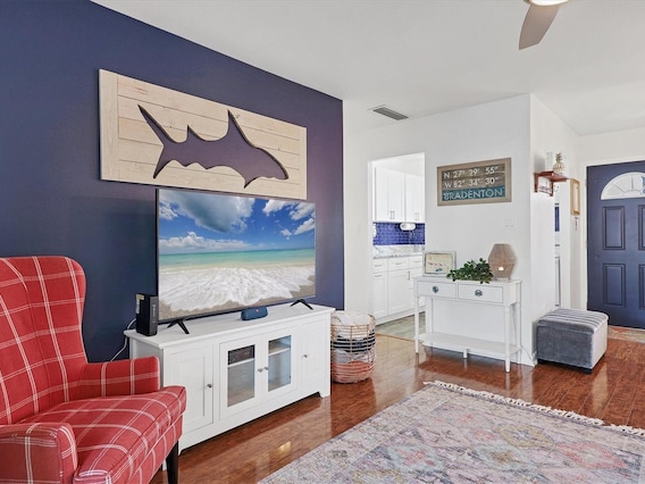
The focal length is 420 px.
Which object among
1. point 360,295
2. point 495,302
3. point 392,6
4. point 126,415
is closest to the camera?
point 126,415

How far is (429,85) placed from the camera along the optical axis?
3.60 meters

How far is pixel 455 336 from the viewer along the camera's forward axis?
13.6ft

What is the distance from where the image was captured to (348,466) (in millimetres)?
2086

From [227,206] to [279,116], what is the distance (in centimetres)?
111

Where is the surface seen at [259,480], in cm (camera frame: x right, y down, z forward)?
(-30, 112, 199)

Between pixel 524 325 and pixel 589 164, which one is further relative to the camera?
pixel 589 164

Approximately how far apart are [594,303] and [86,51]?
6.16m

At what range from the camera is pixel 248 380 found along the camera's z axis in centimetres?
255

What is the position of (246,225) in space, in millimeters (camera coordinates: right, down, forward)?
(-480, -105, 2680)

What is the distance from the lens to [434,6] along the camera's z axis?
2361mm

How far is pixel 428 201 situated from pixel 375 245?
1852 mm

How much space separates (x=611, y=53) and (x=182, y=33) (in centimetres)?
295

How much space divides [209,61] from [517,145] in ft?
9.11

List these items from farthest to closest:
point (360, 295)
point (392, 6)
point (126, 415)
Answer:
point (360, 295) → point (392, 6) → point (126, 415)

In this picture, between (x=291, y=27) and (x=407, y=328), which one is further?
(x=407, y=328)

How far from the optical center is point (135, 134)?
8.04 feet

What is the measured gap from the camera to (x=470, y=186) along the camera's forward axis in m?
4.18

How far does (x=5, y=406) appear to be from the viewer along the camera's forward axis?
1.59m

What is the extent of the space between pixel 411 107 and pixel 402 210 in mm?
2253

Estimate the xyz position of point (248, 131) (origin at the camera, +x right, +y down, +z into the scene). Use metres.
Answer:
(-0.54, -0.81, 3.07)

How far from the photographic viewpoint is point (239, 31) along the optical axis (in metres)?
2.63

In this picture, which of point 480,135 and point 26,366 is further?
point 480,135
